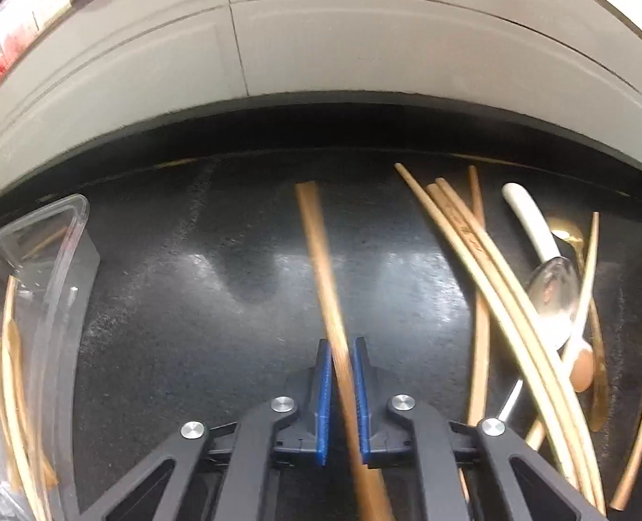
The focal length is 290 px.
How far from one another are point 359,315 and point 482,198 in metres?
0.116

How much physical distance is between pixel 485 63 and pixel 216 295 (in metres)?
0.221

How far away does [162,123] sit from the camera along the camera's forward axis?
0.183 metres

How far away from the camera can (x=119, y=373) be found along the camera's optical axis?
0.123 m

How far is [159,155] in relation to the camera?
0.663ft

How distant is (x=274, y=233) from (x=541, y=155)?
21.8cm

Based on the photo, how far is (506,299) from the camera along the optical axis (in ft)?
0.399

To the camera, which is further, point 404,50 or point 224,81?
point 224,81

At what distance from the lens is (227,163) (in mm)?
198

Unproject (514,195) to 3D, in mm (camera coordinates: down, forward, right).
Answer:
(-45, 157, 127)

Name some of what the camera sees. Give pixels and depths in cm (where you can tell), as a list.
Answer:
- white tiled wall (337,42): 14.2 cm
- gold spoon (568,235): 14.4 cm
- clear plastic container (61,254)
- white-handled metal spoon (549,282): 11.9 cm
- brown wooden chopstick (323,263): 14.9 cm

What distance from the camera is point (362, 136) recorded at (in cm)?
19.0

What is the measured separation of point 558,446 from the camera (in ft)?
0.242

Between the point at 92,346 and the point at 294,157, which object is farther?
the point at 294,157

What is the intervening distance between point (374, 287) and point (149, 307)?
0.125 meters

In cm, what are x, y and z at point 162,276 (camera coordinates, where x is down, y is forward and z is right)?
(0.8, 15.2, -9.3)

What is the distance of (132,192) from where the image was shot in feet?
0.639
